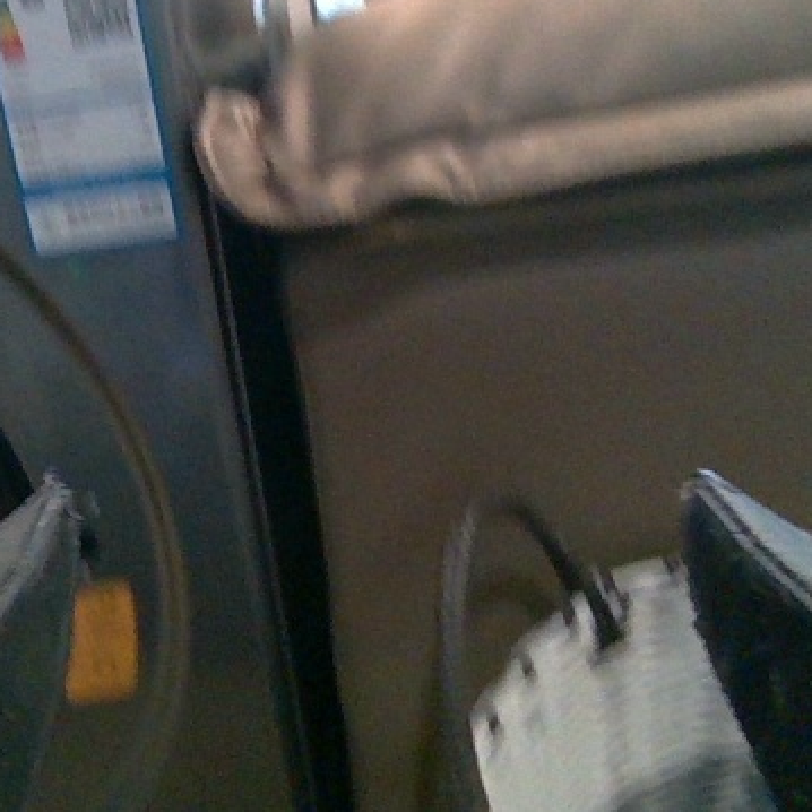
the white-and-grey woven basket @ (620, 722) left-right offset from the fingertips	151 mm right
gripper-frame vertical shift to the white-and-grey woven basket @ (620, 722)	313 mm down
the white-and-grey woven basket @ (620, 722) ahead of fingertips along the tool axis	189 mm
